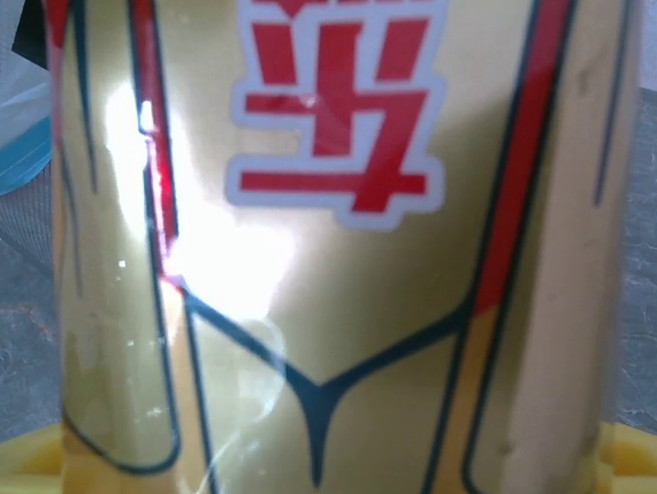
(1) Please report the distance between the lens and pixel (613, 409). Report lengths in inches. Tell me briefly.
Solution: 10.1 in.
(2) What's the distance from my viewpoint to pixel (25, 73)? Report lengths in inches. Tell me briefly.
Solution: That's 10.6 in.
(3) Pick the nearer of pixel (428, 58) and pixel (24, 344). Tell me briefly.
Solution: The nearer one is pixel (428, 58).
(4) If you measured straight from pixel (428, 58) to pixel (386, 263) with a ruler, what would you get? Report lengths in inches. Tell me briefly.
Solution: Close to 1.0 in.
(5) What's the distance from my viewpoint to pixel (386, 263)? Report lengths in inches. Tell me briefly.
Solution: About 2.1 in.
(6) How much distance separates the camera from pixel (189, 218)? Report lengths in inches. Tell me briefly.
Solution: The depth is 2.1 in.
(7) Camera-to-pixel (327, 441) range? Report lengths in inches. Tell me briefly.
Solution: Its depth is about 2.1 in.
